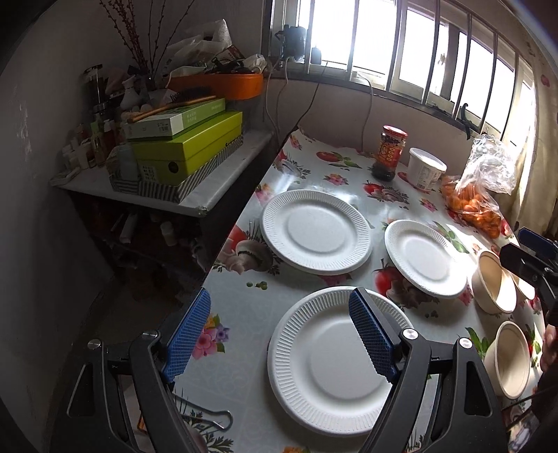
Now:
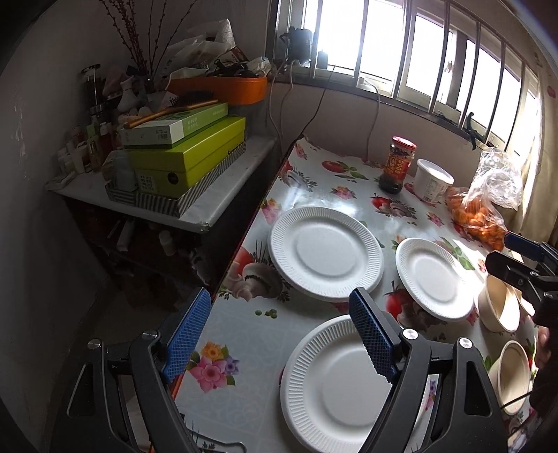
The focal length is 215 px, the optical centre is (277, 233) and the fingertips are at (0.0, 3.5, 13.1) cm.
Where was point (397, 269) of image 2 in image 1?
[386, 248]
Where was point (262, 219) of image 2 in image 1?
[255, 201]
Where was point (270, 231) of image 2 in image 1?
[262, 212]
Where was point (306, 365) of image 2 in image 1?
[293, 333]
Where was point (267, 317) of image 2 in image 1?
[258, 289]
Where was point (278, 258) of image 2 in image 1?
[269, 235]
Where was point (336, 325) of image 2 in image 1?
[323, 296]
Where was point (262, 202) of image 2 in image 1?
[257, 187]
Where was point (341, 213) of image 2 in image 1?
[332, 196]
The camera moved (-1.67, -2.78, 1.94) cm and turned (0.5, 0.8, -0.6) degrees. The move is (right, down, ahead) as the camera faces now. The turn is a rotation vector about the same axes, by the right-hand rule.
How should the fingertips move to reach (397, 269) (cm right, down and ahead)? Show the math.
Match in image 1: (386, 248)
Lens distortion: too large to triangulate
Depth by eye: about 28.3 cm
Right of the camera: about 18.0 cm
Down from the camera: about 5.4 cm
From the fingertips = (right, down, depth) - fingertips = (18.0, 5.4, 28.3) - (0.0, 3.5, 13.1) = (18.0, 1.9, 15.2) cm
Would closing now pinch that exact spot? no
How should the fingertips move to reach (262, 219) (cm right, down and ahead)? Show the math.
Match in image 1: (255, 201)
Lens distortion: small
Without the rotation = (255, 201) rotated by (-0.5, -0.8, 0.6) degrees = (252, 203)
Disparity in y = 203 - 219 = -16 px
Pixels from centre = 203 - 233 = -30 px
Depth = (focal length * move down - pixels from centre * move ahead) / disparity = (215 * (-2.78) - (-30) * 1.94) / (-16) = (-597.7 - (-58.2)) / (-16) = -539.5 / (-16) = 33.7 cm
Right of the camera = (x - centre x) * depth / focal length = (262 - 277) * 33.7 / 215 = -2.4 cm
Down from the camera = (y - centre y) * depth / focal length = (219 - 233) * 33.7 / 215 = -2.2 cm
From the fingertips = (right, down, depth) - fingertips = (-2.4, -2.2, 33.7) - (0.0, 3.5, 13.1) = (-2.4, -5.7, 20.6) cm
Would closing now pinch that exact spot? no
